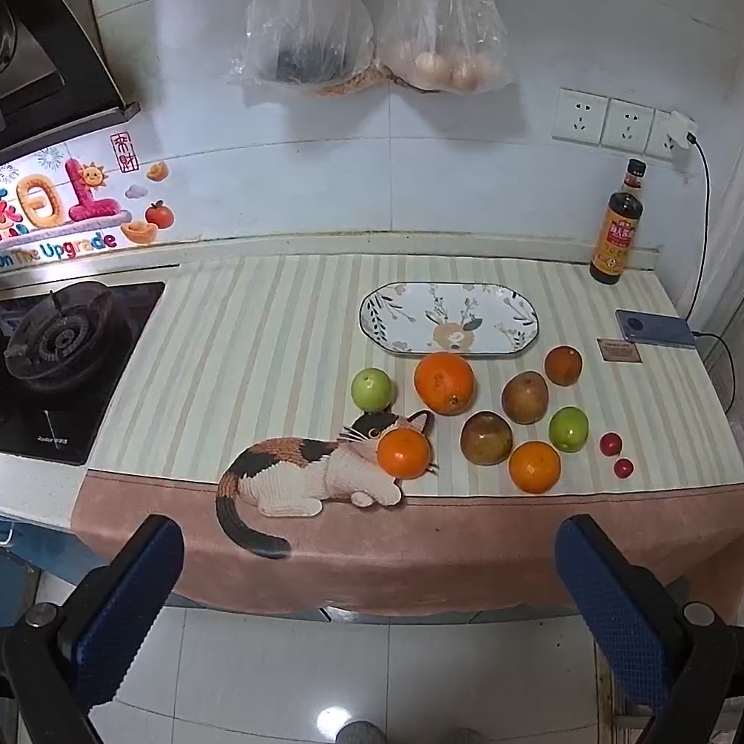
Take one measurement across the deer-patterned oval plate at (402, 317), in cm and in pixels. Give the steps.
Physical span ≈ 27.8 cm
Edges: (359, 317), (537, 320)
Apparent span = sqrt((537 - 359)^2 + (320 - 317)^2) = 178 px
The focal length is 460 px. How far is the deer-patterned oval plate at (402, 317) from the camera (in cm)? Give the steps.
Depth = focal length * physical span / apparent span = 460 * 27.8 / 178 = 71.8 cm
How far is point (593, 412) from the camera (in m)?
0.59
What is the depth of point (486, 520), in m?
0.51
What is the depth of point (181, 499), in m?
0.54
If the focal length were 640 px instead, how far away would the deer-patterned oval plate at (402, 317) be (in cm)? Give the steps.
Depth = focal length * physical span / apparent span = 640 * 27.8 / 178 = 100.0 cm
